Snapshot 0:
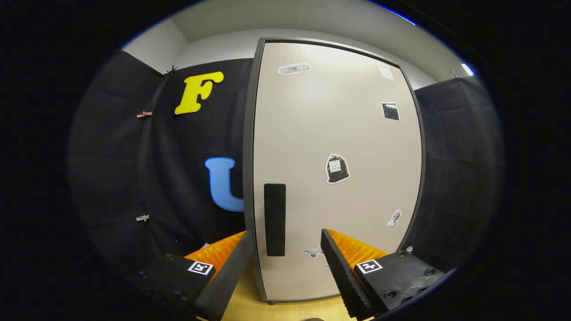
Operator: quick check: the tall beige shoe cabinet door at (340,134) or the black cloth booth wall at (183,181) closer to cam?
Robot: The tall beige shoe cabinet door
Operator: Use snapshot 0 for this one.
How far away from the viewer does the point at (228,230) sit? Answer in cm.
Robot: Approx. 67.2 cm
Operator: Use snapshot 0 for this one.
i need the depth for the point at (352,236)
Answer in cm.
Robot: Approx. 22.7 cm
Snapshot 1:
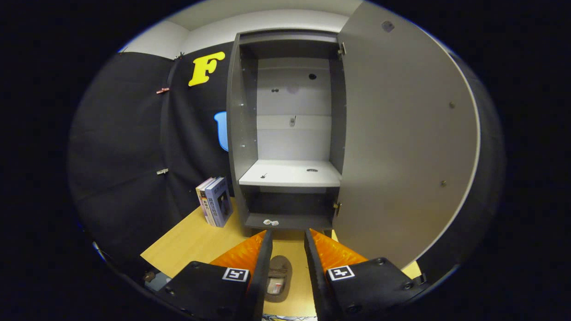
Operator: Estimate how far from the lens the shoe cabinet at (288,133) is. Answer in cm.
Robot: Approx. 68.5 cm
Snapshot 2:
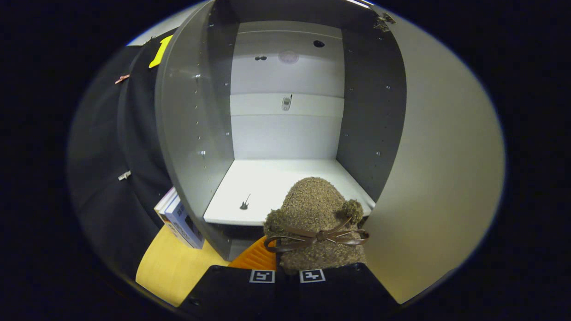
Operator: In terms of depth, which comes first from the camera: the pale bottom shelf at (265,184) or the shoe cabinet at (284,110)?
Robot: The pale bottom shelf
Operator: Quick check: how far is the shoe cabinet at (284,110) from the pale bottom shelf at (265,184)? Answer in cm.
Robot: Approx. 24.9 cm
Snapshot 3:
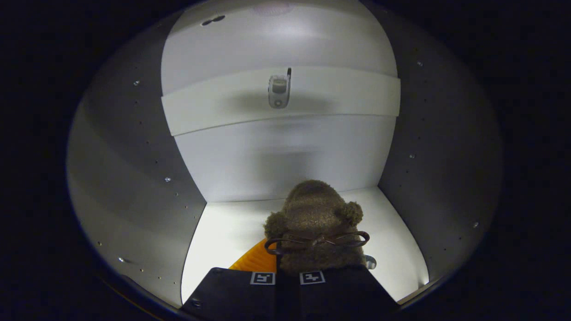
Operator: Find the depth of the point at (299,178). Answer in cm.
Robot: Approx. 22.9 cm
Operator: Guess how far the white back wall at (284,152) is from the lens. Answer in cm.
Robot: Approx. 20.2 cm
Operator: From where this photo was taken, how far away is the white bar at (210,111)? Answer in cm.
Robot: Approx. 16.2 cm
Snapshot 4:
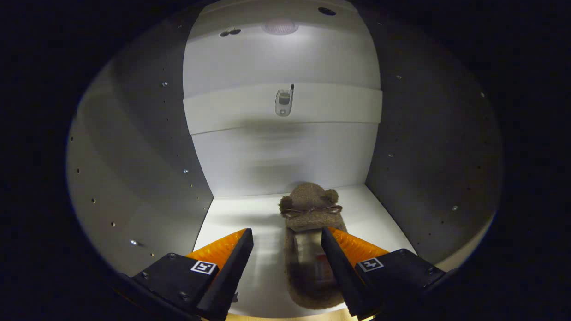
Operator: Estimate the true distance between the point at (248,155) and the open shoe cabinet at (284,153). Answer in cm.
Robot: Approx. 6.2 cm
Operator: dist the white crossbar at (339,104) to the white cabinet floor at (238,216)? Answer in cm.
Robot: Approx. 27.4 cm
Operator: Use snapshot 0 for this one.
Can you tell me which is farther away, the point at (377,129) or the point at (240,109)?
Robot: The point at (240,109)
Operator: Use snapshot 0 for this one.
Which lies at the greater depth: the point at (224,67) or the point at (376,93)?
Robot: The point at (224,67)
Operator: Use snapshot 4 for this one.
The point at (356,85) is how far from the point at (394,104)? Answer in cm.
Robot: Approx. 7.1 cm
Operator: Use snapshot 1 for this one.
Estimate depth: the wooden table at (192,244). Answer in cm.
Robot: Approx. 46.2 cm
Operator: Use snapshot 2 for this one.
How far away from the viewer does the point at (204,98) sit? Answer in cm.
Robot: Approx. 22.7 cm
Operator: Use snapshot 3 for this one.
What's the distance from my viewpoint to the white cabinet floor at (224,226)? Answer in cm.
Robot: Approx. 20.1 cm
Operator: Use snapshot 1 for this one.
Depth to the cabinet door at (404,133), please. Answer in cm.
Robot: Approx. 17.8 cm
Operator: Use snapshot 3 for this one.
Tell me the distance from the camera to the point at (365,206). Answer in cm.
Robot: Approx. 21.1 cm
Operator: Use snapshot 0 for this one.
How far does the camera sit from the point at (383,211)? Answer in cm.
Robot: Approx. 22.7 cm
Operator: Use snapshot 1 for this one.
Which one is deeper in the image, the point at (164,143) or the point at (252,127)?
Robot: The point at (164,143)
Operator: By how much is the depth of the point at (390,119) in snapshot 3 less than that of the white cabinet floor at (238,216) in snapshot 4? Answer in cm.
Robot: 6.1 cm
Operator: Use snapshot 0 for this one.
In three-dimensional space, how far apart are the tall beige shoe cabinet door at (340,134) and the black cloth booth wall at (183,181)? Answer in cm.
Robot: Approx. 75.2 cm
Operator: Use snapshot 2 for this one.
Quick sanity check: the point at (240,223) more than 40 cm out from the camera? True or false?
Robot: False
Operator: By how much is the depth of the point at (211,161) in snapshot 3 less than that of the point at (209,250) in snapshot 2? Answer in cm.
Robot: 20.4 cm
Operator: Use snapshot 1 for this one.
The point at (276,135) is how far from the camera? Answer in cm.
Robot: Approx. 69.1 cm
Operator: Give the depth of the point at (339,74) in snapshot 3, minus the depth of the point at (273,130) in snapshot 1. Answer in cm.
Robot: -54.2 cm
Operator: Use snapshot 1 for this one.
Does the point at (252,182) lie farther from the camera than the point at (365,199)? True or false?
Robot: True
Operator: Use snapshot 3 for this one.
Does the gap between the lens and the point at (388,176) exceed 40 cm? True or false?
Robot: False
